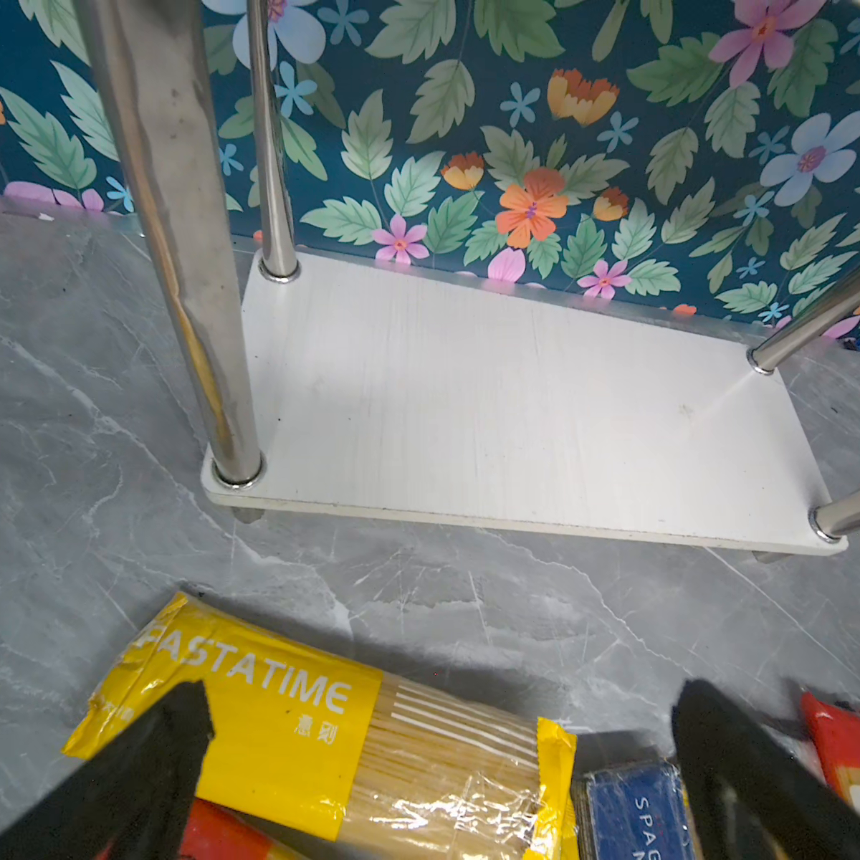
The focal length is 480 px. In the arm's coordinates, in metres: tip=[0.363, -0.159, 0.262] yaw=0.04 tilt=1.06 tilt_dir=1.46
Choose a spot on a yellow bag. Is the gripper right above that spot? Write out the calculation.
Yellow bag: pixel (307, 729)
Spot straight below the gripper: (339, 751)
Offset right in the image ≈ -0.019 m
Offset up in the image ≈ 0.009 m
Image right, in the arm's axes = (cos(yaw), sin(yaw)) = (cos(0.04), sin(0.04)) = (0.999, 0.040)
Image up, in the arm's axes = (-sin(yaw), cos(yaw)) = (-0.040, 0.999)
Move = offset right · image right + offset up · image up = -0.019 · (0.999, 0.040) + 0.009 · (-0.040, 0.999) = (-0.019, 0.008) m
Goal = tip + move = (0.363, -0.159) + (-0.019, 0.008) = (0.344, -0.151) m
Distance to move = √((-0.019)² + 0.008²) = 0.021 m
Lined up (within 0.02 m)? 0.021 ≥ 0.02, so no
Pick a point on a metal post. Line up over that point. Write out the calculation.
Metal post: pixel (173, 223)
Spot straight below the gripper: (339, 751)
Offset right in the image ≈ -0.080 m
Offset up in the image ≈ 0.117 m
Image right, in the arm's axes = (cos(yaw), sin(yaw)) = (cos(0.04), sin(0.04)) = (0.999, 0.040)
Image up, in the arm's axes = (-sin(yaw), cos(yaw)) = (-0.040, 0.999)
Move = offset right · image right + offset up · image up = -0.080 · (0.999, 0.040) + 0.117 · (-0.040, 0.999) = (-0.085, 0.114) m
Goal = tip + move = (0.363, -0.159) + (-0.085, 0.114) = (0.278, -0.045) m
Distance to move = √((-0.085)² + 0.114²) = 0.142 m
Already lined up (within 0.02 m)? 0.142 ≥ 0.02, so no
